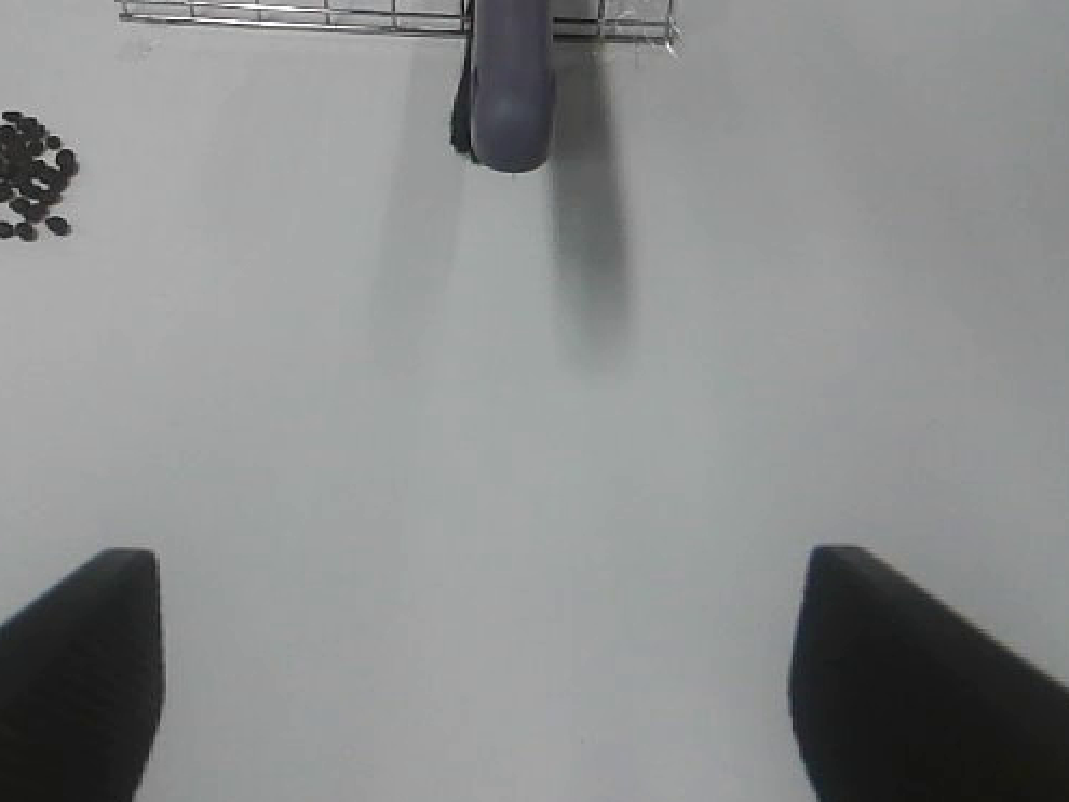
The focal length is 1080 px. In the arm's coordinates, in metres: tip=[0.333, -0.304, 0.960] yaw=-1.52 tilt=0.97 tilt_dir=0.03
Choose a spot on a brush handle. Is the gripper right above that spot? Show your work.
Brush handle: at (512, 16)
Where the gripper would land: below the picture
Error right in the picture ≈ 0.019 m
Error up in the picture ≈ 0.247 m
Picture right, in the arm's axes = (cos(yaw), sin(yaw)) = (cos(-1.52), sin(-1.52)) = (0.051, -0.999)
Picture up, in the arm's axes = (-sin(yaw), cos(yaw)) = (0.999, 0.051)
Move = error right × picture right + error up × picture up = 0.019 × (0.051, -0.999) + 0.247 × (0.999, 0.051) = (0.248, -0.006) m
Target = tip + move = (0.333, -0.304) + (0.248, -0.006) = (0.581, -0.310) m
Distance to move = √(0.248² + (-0.006)²) = 0.248 m
Lined up (within 0.02 m)? 0.248 ≥ 0.02, so no
